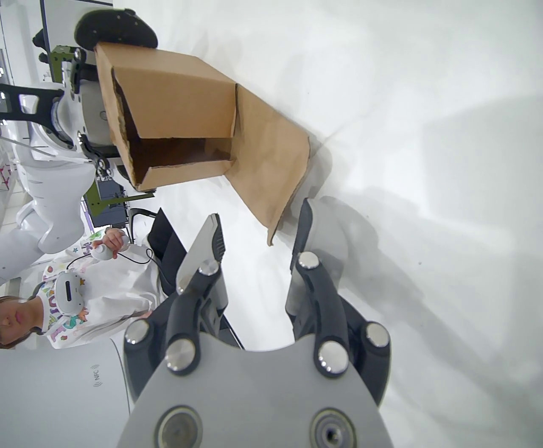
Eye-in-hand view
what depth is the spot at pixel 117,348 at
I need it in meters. Around 0.35 m
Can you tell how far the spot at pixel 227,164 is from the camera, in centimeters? Around 16 cm
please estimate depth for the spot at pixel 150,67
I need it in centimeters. Around 11 cm
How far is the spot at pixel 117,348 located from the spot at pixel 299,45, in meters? Around 0.52 m
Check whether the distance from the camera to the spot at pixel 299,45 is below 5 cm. No
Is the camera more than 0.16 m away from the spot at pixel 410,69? No
